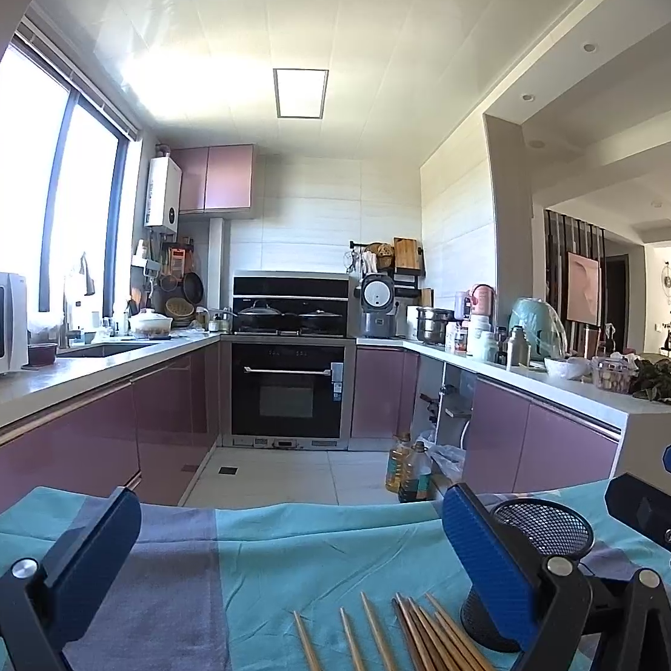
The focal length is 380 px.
> From what you can see on screen, is the black oven near (289, 389) up or down from the cloth near (286, 556)?
(a) up
(b) down
(a) up
> Does the black oven near (289, 389) exceed the width that fits between gripper fingers opened to 19 in?
(a) Yes
(b) No
(a) Yes
> Imagine the robot picked up the black oven near (289, 389) and placed it at the cloth near (286, 556). Would it have moved the object closer to the camera or farther from the camera?
(a) farther
(b) closer
(b) closer
